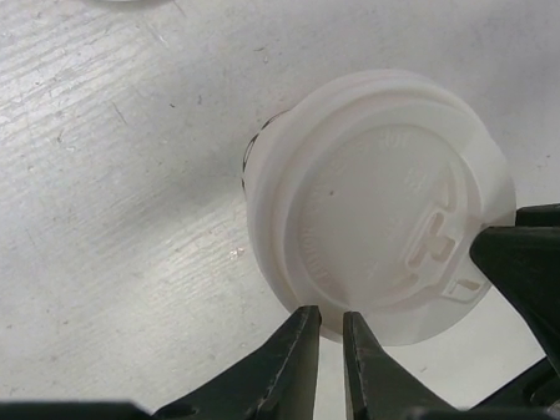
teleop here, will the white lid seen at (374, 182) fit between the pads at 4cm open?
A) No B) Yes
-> A) No
